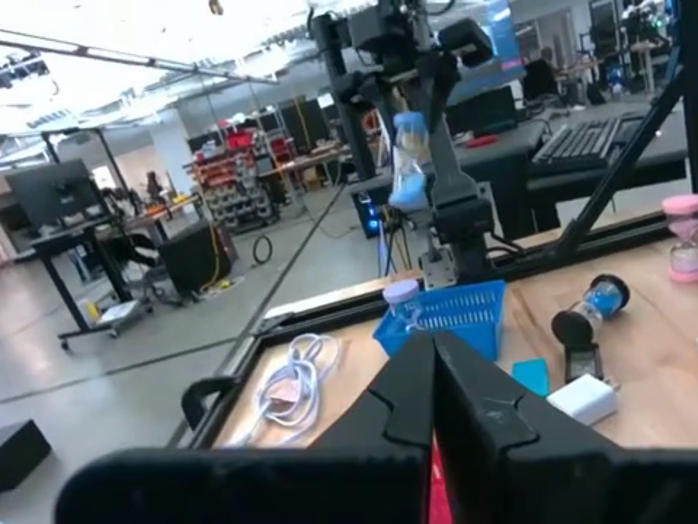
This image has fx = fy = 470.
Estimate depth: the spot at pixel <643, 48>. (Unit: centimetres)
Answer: 416.1 cm
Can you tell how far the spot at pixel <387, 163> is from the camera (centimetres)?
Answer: 125.3 cm
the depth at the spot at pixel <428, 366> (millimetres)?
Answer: 84 mm
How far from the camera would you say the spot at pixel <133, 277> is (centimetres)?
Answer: 476.1 cm
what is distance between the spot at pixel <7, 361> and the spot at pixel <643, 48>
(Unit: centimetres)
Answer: 640.3 cm
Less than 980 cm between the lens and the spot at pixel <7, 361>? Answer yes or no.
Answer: yes
